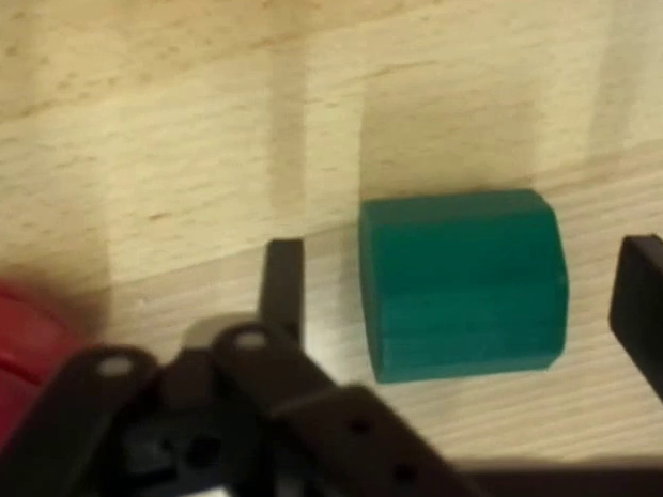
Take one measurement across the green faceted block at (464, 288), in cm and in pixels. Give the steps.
True size ~ 3.8 cm
Edge pixels: (456, 193), (472, 375)
Size in pixels = sqrt((472 - 456)**2 + (375 - 193)**2) = 183 px
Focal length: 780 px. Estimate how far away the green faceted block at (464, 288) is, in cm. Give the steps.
Depth = focal length * true size / size in pixels = 780 * 3.8 / 183 = 16.2 cm
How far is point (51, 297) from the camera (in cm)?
18.4
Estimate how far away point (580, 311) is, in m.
0.194
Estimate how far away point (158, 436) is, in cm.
11.0
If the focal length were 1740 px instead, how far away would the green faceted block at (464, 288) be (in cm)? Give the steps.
Depth = focal length * true size / size in pixels = 1740 * 3.8 / 183 = 36.1 cm
